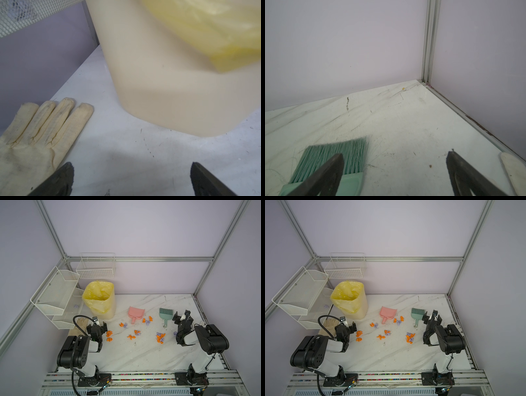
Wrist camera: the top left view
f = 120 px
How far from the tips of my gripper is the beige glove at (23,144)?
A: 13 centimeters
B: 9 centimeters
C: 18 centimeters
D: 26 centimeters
C: 18 centimeters
